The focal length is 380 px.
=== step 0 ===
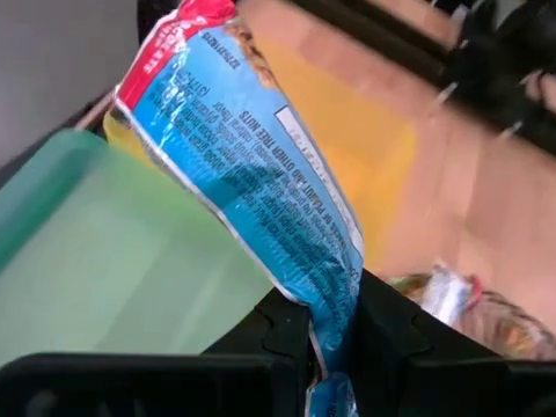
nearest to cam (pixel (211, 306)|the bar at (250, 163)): bar at (250, 163)
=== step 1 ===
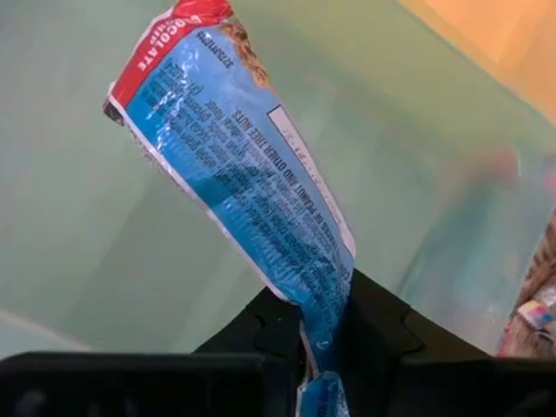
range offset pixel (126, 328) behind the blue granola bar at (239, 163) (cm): 9.3
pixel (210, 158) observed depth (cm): 6.9
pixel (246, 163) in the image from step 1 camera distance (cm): 7.0
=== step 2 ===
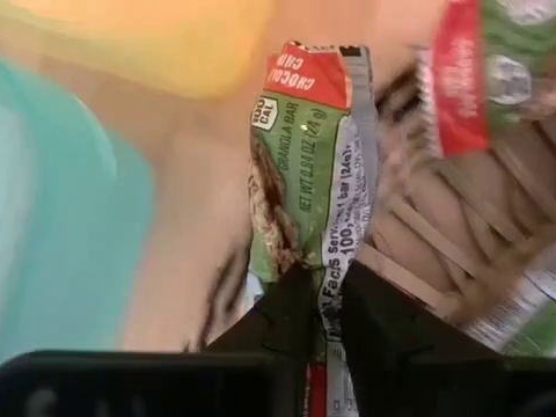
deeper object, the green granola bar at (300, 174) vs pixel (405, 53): pixel (405, 53)
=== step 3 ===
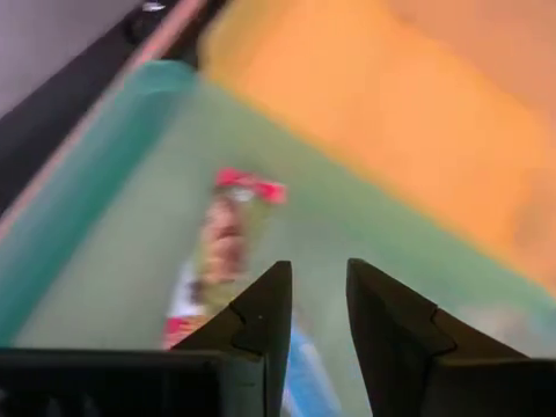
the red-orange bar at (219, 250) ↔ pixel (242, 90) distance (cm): 11.0
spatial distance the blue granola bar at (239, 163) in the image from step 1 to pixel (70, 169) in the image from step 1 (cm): 12.4
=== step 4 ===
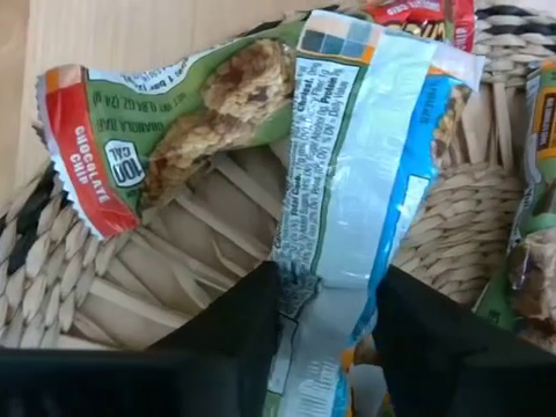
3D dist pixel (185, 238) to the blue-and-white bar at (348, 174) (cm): 5.1
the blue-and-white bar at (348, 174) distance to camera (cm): 8.7
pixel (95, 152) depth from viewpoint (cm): 8.7
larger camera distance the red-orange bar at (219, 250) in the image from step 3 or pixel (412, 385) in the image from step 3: red-orange bar at (219, 250) in the image from step 3
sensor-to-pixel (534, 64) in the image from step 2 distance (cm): 8.9
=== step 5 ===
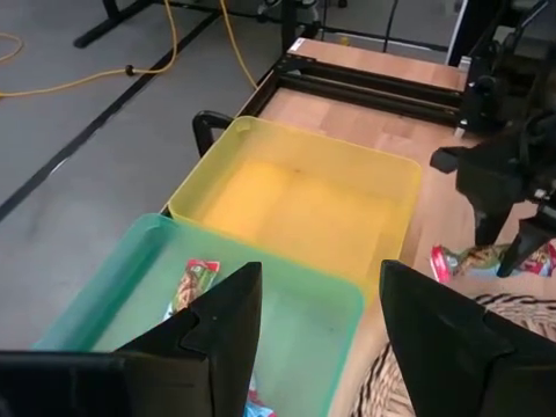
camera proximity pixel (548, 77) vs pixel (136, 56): pixel (548, 77)
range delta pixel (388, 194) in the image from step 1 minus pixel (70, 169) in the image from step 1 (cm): 4.5
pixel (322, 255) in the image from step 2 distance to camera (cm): 8.8
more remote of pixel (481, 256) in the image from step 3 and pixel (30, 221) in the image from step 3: pixel (481, 256) in the image from step 3
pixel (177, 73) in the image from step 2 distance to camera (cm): 11.2
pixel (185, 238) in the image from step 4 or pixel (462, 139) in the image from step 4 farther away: pixel (462, 139) in the image from step 4
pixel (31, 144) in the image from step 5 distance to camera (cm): 194.8
